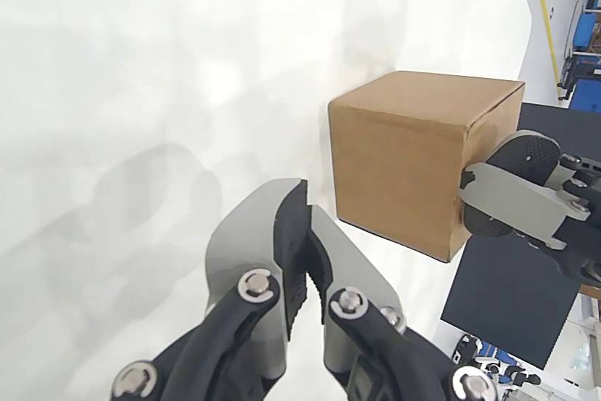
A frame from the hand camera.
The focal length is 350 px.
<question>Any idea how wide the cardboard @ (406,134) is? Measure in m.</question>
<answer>0.079 metres</answer>
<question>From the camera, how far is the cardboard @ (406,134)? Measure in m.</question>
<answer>0.172 metres</answer>
